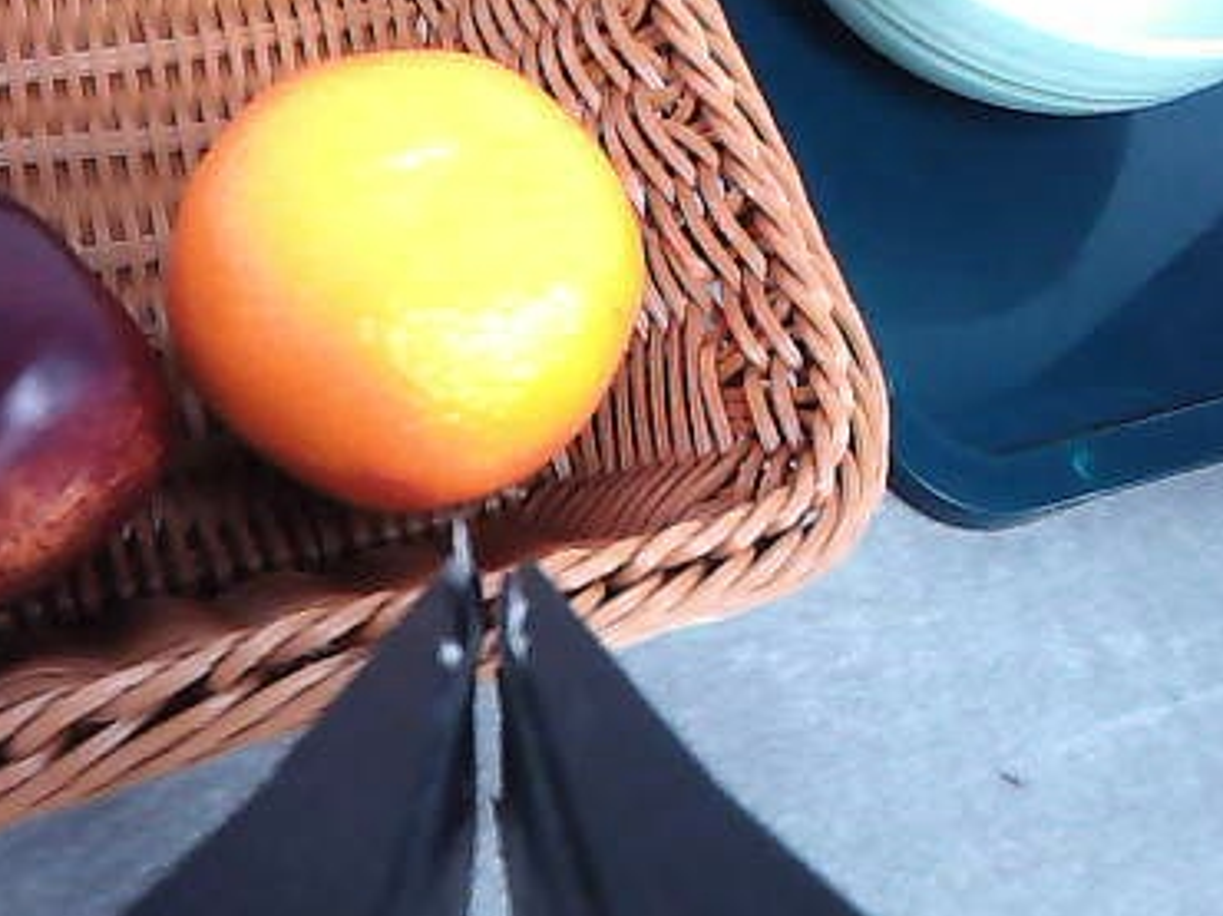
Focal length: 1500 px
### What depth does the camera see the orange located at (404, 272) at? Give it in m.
I'd estimate 0.220 m.

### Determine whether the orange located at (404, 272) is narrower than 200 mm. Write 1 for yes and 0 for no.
1

